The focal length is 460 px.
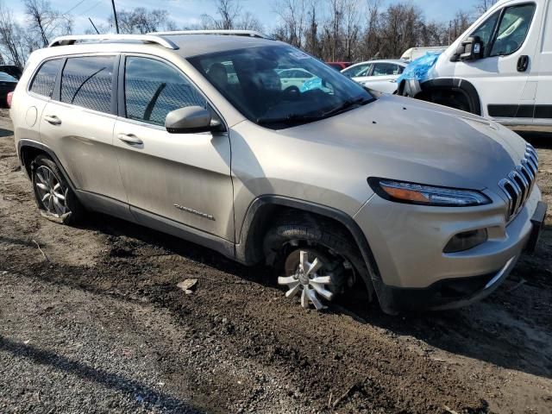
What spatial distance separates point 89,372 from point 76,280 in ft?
3.92

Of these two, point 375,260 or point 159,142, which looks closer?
point 375,260

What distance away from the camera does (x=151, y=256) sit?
3.98 metres

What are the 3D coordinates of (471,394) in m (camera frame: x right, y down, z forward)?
(1.00, 0.96, 2.35)

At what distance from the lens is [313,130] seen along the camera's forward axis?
2842 mm

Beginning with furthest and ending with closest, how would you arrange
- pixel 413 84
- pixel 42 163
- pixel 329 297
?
pixel 413 84 > pixel 42 163 > pixel 329 297

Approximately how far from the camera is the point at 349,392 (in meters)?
2.39

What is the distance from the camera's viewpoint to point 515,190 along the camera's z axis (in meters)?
2.61

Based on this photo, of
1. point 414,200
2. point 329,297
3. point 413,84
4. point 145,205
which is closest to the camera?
point 414,200

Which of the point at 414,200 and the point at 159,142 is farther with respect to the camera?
the point at 159,142

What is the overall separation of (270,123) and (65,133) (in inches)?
80.5

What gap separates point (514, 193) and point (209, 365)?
199 centimetres

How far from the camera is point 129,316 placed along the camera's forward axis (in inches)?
123

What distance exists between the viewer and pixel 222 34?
168 inches

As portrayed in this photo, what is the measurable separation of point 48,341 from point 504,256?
2756 millimetres

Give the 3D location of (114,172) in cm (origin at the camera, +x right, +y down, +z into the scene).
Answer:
(-129, -28, 367)

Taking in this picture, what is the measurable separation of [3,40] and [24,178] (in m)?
71.9

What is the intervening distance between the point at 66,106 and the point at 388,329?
323cm

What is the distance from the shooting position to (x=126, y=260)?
392 centimetres

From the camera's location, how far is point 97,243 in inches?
167

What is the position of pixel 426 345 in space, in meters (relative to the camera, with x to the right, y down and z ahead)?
(0.90, 0.83, 2.74)

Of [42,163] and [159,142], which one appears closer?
[159,142]

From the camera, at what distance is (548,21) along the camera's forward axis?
6.32 metres
